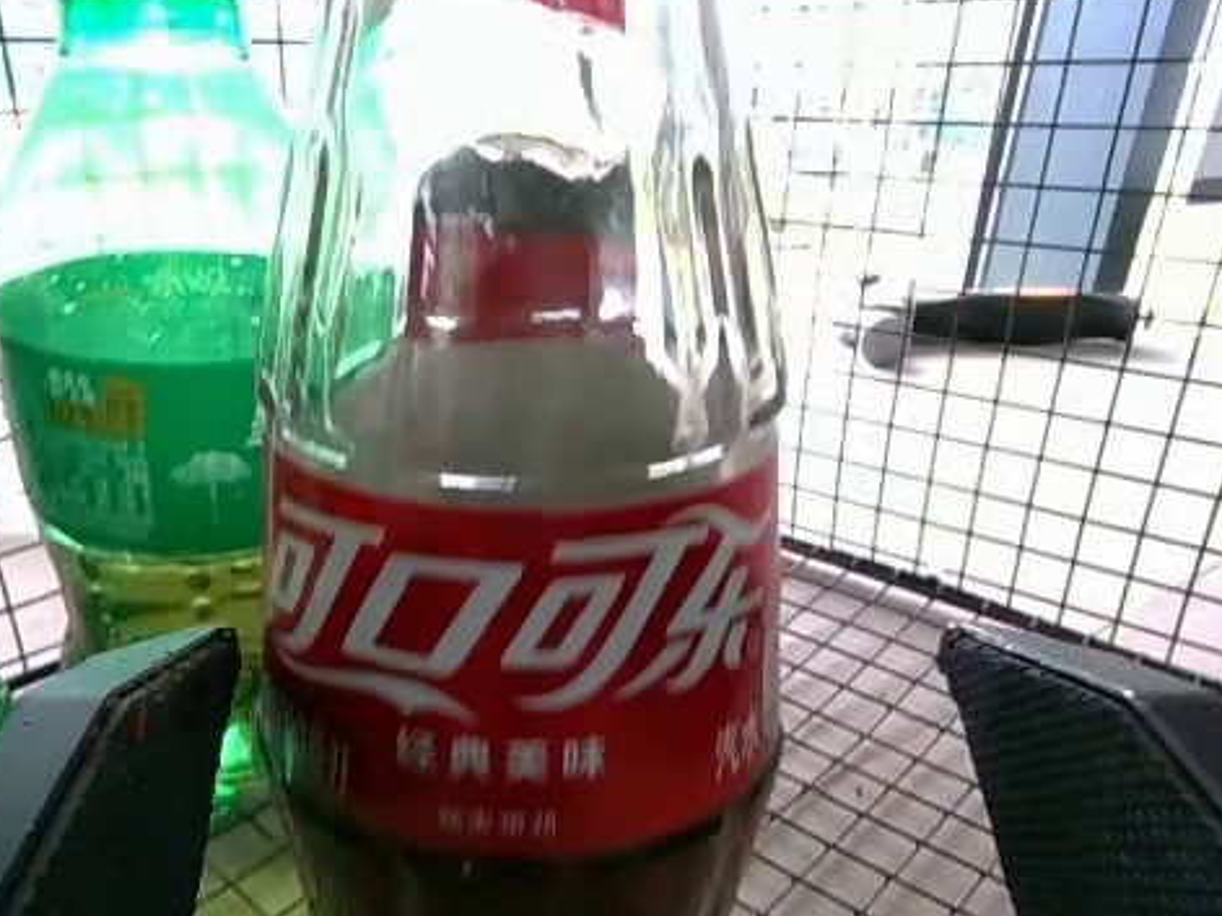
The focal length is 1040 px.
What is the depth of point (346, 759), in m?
0.093
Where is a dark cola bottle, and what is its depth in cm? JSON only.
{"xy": [579, 574], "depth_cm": 8.5}
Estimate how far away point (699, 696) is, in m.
0.093
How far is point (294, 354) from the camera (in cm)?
9.1
